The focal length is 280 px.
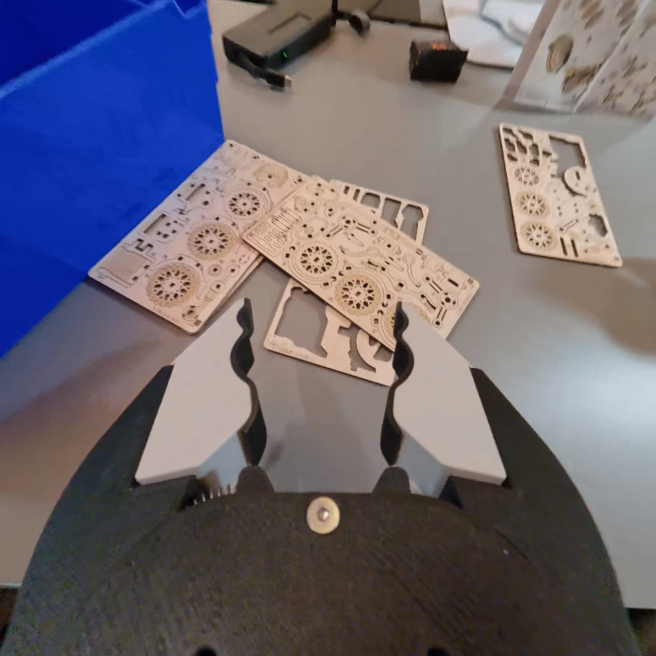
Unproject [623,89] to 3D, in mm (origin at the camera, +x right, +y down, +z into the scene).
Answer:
(321, -259, 299)

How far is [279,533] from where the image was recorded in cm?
4.8

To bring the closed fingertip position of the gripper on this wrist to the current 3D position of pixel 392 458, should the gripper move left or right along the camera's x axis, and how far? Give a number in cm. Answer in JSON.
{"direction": "right", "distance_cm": 1.8}

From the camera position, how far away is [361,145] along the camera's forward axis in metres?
0.27

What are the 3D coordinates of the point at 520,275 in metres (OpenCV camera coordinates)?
(0.158, -0.043, 0.226)

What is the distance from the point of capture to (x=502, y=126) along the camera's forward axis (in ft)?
0.96

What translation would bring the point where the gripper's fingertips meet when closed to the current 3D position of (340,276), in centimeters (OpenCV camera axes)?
(1.0, -2.5, 5.7)

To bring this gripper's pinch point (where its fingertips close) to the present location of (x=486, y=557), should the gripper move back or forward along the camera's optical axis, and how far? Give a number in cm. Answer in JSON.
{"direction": "back", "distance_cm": 10.7}

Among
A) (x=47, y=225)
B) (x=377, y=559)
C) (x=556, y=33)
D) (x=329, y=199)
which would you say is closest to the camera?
(x=377, y=559)

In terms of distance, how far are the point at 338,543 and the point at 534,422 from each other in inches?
7.63

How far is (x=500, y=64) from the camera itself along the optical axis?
337 mm

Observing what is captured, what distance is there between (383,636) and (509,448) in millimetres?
47

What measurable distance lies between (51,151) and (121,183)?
0.04 m

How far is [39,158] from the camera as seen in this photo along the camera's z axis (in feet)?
0.44

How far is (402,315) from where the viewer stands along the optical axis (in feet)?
0.40

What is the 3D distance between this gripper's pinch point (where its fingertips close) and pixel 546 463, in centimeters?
11.2

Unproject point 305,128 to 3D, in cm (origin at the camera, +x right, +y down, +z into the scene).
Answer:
(-2.2, -19.7, 27.2)

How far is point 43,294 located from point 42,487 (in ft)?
0.37

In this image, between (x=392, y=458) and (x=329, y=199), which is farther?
(x=329, y=199)

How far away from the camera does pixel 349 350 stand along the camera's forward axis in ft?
0.62

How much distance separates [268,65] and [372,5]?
0.701 ft

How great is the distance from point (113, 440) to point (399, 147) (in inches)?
12.44

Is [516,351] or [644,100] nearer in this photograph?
[516,351]

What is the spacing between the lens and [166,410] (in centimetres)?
7.5

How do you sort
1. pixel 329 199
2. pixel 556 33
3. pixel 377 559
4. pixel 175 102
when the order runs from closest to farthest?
pixel 377 559 → pixel 175 102 → pixel 329 199 → pixel 556 33

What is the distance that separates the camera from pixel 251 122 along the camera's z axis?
269 mm

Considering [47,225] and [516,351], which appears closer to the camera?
[47,225]
